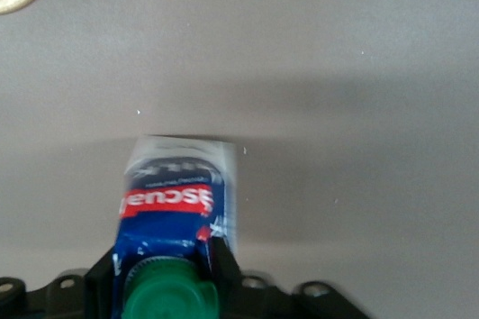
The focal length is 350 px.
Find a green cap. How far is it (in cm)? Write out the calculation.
Position in the image: (171, 305)
Endpoints: (124, 302), (218, 302)
Size in the image = 218 − 124 = 94 px
True size ≈ 3.3 cm
Distance from the camera = focal length × true size ÷ size in the image = 350 × 3.3 ÷ 94 = 12.3 cm
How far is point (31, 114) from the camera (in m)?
0.312
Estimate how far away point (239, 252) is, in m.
0.338
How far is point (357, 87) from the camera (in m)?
0.304
